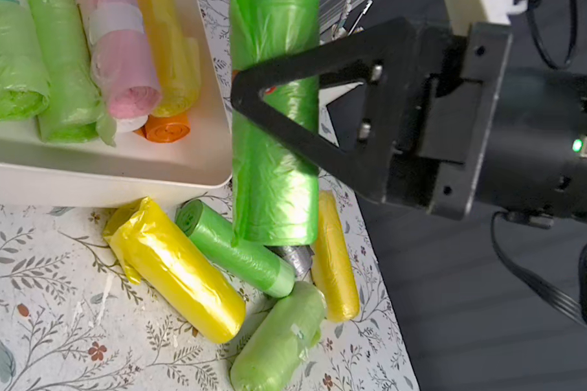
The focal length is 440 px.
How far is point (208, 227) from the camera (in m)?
0.410
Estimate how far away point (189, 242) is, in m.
0.376
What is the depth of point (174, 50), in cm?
37.8
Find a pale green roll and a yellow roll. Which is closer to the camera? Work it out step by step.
Pale green roll: pixel (14, 80), depth ≈ 29.4 cm
Yellow roll: pixel (156, 256), depth ≈ 34.8 cm
Compare the depths: 29.4 < 34.8
Answer: pale green roll
